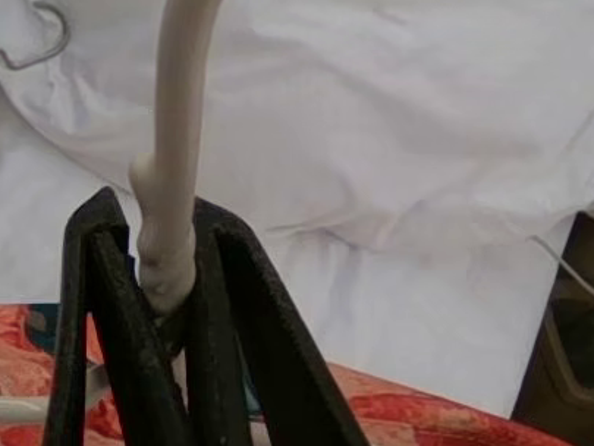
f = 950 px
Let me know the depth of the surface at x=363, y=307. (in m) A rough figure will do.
1.06 m

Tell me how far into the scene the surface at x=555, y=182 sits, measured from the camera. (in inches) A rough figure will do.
42 in

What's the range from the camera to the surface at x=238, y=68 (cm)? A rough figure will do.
93 cm

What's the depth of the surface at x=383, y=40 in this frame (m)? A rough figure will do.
0.96 m

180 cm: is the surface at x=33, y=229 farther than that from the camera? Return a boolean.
false

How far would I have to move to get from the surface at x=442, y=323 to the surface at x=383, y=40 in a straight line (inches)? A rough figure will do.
13 in

